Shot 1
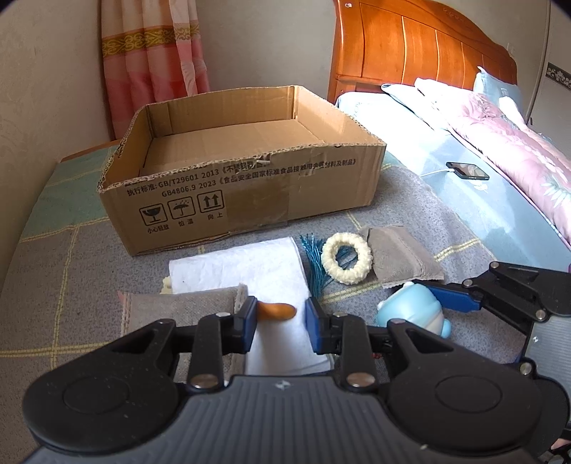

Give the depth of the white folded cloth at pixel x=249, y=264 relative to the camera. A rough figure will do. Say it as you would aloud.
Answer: Nineteen centimetres.
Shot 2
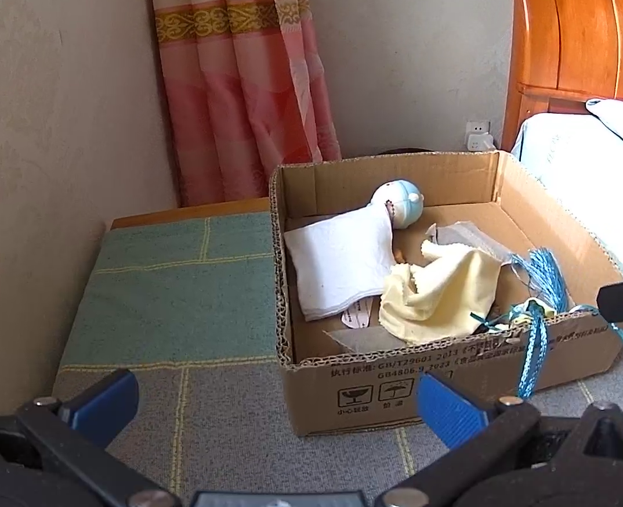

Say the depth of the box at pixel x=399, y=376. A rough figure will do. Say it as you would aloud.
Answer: Twenty-three centimetres.
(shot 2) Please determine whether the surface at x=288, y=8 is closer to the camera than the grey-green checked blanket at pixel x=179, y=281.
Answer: No.
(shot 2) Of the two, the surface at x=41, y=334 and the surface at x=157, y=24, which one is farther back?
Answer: The surface at x=157, y=24.
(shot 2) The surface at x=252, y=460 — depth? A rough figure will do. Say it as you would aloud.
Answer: Twenty-five centimetres.
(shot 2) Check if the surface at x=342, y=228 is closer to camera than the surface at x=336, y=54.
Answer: Yes.
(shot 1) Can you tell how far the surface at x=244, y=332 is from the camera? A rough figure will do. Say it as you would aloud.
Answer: Ten centimetres.
